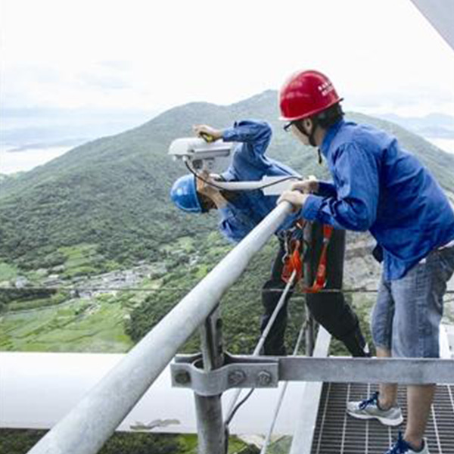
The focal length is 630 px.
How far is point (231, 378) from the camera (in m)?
0.801
